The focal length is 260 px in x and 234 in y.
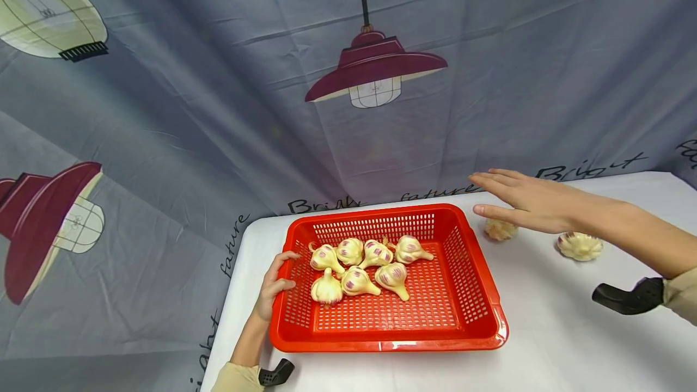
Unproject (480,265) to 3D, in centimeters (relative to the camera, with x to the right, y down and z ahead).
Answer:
(22.2, 12.3, 41.0)

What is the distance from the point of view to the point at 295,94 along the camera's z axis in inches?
14.60

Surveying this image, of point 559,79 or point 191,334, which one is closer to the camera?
point 559,79

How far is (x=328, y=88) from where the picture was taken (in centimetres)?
37.1

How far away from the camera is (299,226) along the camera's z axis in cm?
53.4

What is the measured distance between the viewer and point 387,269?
1.577ft

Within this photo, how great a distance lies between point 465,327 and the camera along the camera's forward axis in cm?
43.3

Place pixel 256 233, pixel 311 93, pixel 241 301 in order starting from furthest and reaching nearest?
pixel 256 233 → pixel 241 301 → pixel 311 93

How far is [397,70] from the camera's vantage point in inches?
14.34

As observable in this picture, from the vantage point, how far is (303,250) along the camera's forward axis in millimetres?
552

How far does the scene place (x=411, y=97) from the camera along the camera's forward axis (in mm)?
400

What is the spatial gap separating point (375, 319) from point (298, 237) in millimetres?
229

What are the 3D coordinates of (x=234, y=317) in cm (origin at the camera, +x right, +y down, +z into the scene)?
(-22.6, 28.8, 55.2)

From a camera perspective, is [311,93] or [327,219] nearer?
[311,93]

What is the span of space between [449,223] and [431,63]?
31.3 centimetres

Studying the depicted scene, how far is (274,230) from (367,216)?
0.933ft

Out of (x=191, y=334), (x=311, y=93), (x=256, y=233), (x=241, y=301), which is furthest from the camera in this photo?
(x=256, y=233)

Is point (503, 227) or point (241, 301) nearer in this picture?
point (503, 227)

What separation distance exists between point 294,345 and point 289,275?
12.7cm

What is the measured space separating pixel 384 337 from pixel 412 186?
0.36 meters

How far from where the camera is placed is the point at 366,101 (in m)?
0.40

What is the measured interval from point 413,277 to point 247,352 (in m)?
0.33

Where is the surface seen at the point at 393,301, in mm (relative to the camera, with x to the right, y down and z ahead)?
(101, 225, 497)
